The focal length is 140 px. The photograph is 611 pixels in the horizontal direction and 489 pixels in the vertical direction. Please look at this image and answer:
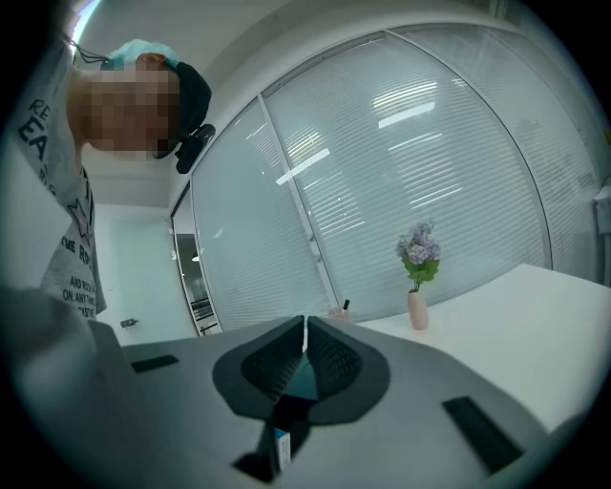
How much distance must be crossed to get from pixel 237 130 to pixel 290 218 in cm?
97.2

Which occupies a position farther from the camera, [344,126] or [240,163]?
[240,163]

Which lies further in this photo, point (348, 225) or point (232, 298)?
point (232, 298)

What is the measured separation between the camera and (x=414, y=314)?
0.347 metres

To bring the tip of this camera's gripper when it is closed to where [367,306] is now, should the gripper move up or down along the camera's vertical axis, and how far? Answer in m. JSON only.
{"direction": "down", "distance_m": 0.206}

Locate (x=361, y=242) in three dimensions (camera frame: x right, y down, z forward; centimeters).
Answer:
(22.2, -1.0, 55.9)

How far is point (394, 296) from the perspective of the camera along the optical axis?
1.636 feet

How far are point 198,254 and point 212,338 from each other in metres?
1.497

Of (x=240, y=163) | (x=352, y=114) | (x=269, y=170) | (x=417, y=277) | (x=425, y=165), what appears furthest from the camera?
(x=240, y=163)

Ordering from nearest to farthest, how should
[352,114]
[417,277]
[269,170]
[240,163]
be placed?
1. [417,277]
2. [352,114]
3. [269,170]
4. [240,163]

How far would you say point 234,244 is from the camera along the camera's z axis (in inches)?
36.42

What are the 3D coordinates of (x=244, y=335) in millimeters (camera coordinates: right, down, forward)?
(-33, 49, 66)

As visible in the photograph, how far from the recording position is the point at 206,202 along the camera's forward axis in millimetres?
1119

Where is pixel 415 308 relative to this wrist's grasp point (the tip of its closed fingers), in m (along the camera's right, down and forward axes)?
(0.329, 0.134, 0.237)

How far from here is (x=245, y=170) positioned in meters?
0.869

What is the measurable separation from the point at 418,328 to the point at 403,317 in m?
0.110

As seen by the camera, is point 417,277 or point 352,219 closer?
point 417,277

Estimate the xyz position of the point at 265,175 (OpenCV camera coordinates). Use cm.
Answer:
(-24.0, -41.0, 78.4)

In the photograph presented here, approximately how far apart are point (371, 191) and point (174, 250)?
2510 millimetres

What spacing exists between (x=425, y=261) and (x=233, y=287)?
3.554ft

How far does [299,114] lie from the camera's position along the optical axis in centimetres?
67.3

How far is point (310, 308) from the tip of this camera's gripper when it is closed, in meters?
0.626

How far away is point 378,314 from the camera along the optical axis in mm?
526

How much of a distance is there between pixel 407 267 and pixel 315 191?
1.608 feet

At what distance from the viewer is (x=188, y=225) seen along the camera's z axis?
2037 mm

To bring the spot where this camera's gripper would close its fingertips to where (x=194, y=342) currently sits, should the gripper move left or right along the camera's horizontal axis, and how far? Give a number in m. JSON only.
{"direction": "left", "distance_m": 0.046}

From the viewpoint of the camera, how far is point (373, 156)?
0.515 meters
